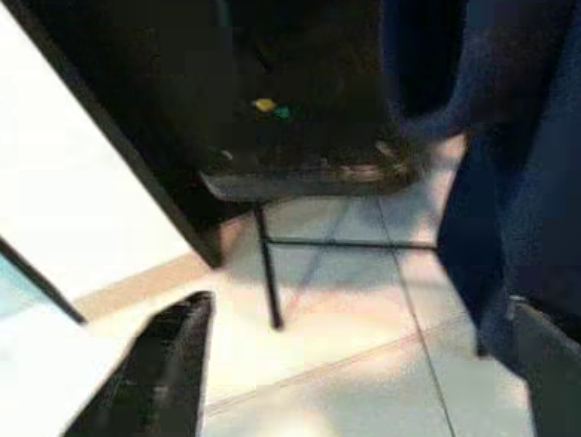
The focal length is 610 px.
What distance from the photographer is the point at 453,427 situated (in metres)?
0.823

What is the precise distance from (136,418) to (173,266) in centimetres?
114.2

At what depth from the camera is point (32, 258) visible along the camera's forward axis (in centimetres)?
113.7

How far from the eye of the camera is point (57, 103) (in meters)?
0.949

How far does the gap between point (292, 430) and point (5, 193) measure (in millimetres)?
627

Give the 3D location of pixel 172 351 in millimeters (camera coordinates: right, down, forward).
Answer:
(-17, 19, 85)

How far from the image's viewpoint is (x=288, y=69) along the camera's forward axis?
0.933m

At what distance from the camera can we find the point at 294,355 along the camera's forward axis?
1.001 meters

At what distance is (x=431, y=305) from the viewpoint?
95.1 cm

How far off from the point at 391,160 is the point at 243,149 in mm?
229

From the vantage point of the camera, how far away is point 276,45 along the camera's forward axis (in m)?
0.918

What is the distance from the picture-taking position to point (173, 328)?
91 millimetres

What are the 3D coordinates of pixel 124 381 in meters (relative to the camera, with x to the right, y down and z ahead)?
(-0.022, 0.022, 0.080)

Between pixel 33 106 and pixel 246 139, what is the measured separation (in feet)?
1.159

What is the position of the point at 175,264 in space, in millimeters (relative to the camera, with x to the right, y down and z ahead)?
(-226, 90, 1190)

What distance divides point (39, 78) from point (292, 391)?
0.619 metres

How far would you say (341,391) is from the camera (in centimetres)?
91.7
